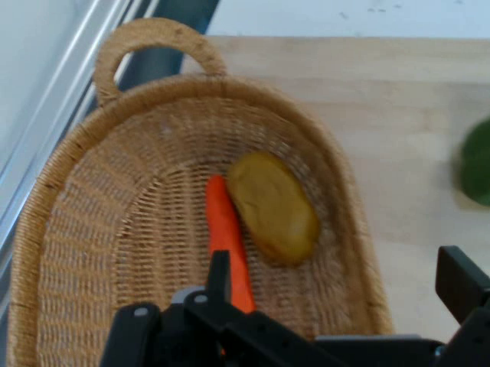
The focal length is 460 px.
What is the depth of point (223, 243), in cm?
35.0
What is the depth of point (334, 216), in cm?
33.1
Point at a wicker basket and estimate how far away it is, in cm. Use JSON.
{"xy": [111, 236], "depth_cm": 41.3}
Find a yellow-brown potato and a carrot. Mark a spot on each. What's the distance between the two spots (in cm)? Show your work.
Yellow-brown potato: pixel (276, 210), depth: about 33.2 cm
Carrot: pixel (225, 237), depth: about 35.3 cm
Gap in the image plane: about 4.4 cm
Depth gap = 35.3 - 33.2 = 2.1 cm
Distance = sqrt(gap in the image plane^2 + depth gap^2) = sqrt(4.4^2 + 2.1^2) = 4.9 cm
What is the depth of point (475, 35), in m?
0.42
